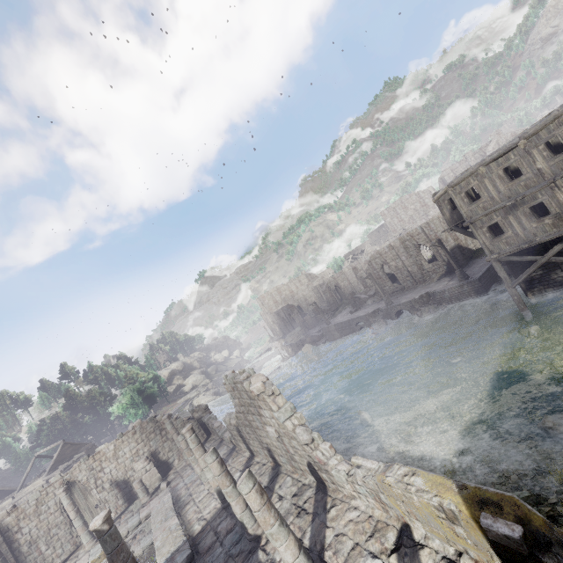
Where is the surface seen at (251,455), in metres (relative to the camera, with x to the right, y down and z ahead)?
(-1.76, 10.10, 16.36)

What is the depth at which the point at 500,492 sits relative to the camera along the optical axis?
5410 millimetres

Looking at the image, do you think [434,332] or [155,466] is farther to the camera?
[434,332]

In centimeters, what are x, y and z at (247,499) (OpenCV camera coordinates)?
(-86, 555, 718)

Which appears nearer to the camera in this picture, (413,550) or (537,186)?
(413,550)

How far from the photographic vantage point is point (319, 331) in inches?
2087

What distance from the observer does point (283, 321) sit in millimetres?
73188

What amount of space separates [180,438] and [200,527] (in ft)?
14.3

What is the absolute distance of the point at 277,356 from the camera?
6475 centimetres

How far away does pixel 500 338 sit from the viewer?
18859mm

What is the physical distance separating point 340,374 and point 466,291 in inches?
586

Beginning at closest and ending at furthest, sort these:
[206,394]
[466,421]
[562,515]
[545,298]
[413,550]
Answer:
[413,550], [562,515], [466,421], [545,298], [206,394]

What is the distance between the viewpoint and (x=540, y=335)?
54.6 ft

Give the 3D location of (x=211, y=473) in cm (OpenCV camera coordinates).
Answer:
(-322, 884, 1295)

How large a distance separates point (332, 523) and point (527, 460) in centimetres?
748

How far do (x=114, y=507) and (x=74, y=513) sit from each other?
349 cm

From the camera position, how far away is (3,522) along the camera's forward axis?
18109mm

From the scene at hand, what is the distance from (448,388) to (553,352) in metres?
5.57

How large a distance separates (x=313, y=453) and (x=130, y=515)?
17066 millimetres

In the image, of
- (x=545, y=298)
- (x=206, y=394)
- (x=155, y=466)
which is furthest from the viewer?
(x=206, y=394)

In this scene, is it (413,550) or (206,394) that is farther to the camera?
(206,394)

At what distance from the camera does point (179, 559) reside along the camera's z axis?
10.8m

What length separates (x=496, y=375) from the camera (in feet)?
52.0
